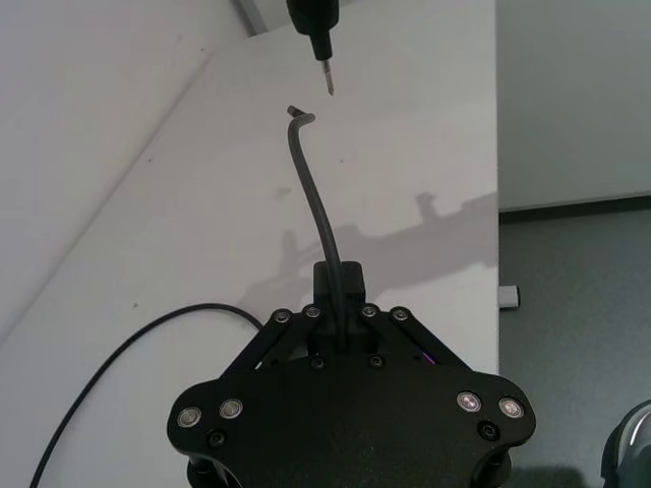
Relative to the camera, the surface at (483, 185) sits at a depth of 13.0 inches.
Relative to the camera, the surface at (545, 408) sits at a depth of 34.7 inches.
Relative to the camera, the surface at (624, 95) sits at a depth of 36.7 inches.
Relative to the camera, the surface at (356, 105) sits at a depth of 19.1 inches.
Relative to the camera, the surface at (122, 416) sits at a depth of 12.7 inches.
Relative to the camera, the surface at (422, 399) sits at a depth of 4.4 inches.
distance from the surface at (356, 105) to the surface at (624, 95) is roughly 32.2 inches
